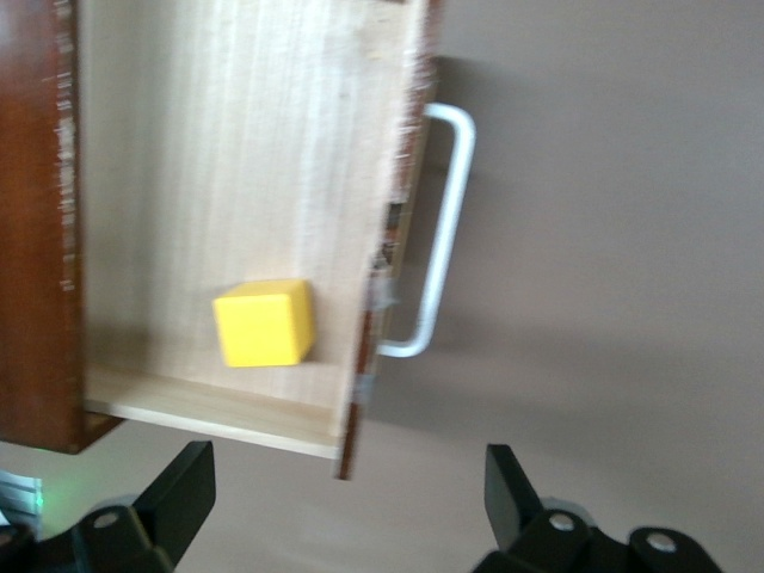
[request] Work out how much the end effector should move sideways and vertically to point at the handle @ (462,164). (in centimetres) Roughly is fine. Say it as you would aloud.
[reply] Six centimetres to the right and twelve centimetres up
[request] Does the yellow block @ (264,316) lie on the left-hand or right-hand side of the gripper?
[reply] Left
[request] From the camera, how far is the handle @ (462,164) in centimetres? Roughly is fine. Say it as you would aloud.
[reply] Twenty-nine centimetres
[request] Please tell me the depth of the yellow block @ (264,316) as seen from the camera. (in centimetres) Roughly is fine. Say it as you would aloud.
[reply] Thirty-one centimetres
